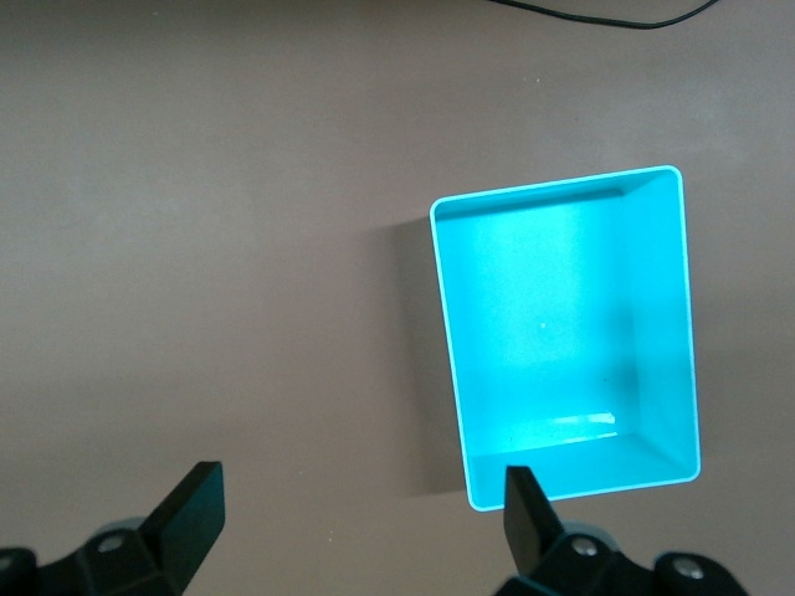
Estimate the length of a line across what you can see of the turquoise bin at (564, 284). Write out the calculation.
Actual size ≈ 26.0 cm
Opposite edges: (450, 355), (691, 322)
Size in pixels = √((691 - 450)² + (355 - 322)²) = 243 px
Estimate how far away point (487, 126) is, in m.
0.553
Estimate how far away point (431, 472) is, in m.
0.600
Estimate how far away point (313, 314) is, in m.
0.576
